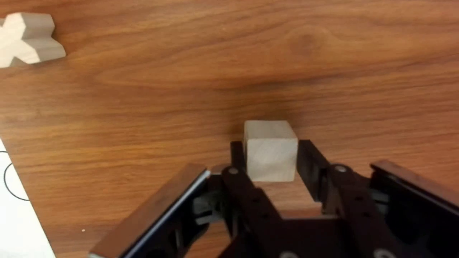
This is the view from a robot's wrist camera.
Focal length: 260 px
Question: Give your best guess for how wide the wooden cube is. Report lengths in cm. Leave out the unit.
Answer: 3.0

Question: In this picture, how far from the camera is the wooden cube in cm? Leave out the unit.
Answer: 14.8

